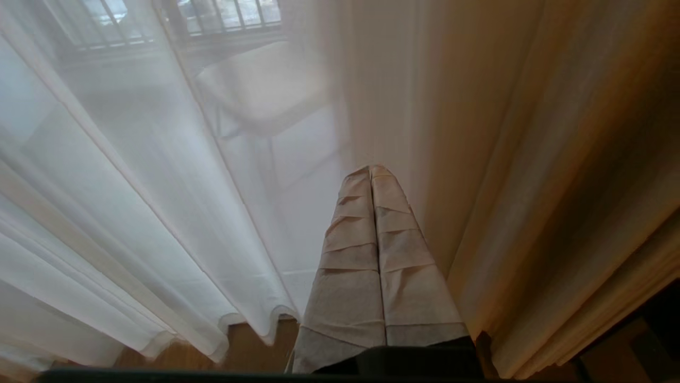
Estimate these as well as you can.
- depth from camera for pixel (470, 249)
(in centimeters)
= 69.7
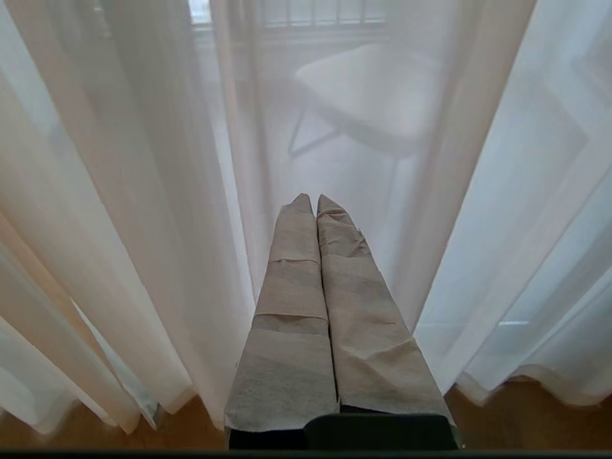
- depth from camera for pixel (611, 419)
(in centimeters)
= 107.9
